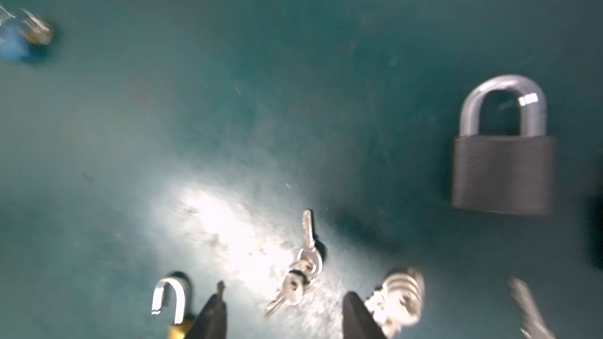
If you swept your eyes down from the top edge of the picture, which of the silver key seen at 309,254 or the small blue padlock seen at 19,35 would you come to first?
A) the small blue padlock
B) the silver key
A)
In normalised coordinates running from -1 at the left edge to +1 at the right edge, is the small blue padlock seen at 19,35's horizontal coordinate positive or negative?
A) positive
B) negative
B)
If a scanner swept across the photo starting from its right edge, which would it reach first, the silver key seen at 309,254 or the shackle seen at 514,83?
A) the silver key
B) the shackle
B)
If this photo were converted to a disparity image with closer points shown lighter, which would be darker, the shackle seen at 514,83 or the small blue padlock seen at 19,35?
A) the small blue padlock
B) the shackle
A)
If my eyes are on the small blue padlock seen at 19,35 and I'm where the camera is, should I glance left or right to spot the shackle seen at 514,83?
A) right
B) left
A)
Sweeping a ruler's edge top-to-bottom across the picture, which object does it meet first, the small blue padlock seen at 19,35 or the silver key seen at 309,254?
A) the small blue padlock
B) the silver key
A)
